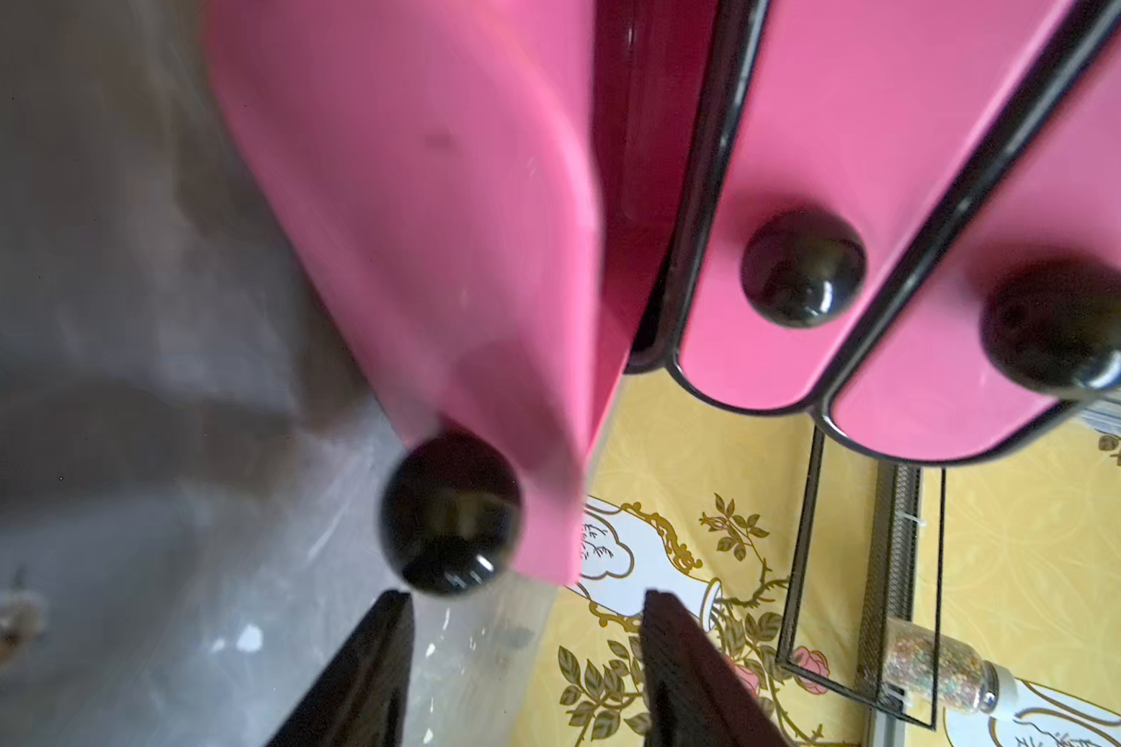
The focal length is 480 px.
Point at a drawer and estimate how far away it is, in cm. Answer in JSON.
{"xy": [913, 18], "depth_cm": 9.5}
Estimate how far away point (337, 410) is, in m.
0.11
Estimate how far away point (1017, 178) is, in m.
0.11
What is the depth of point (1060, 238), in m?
0.11
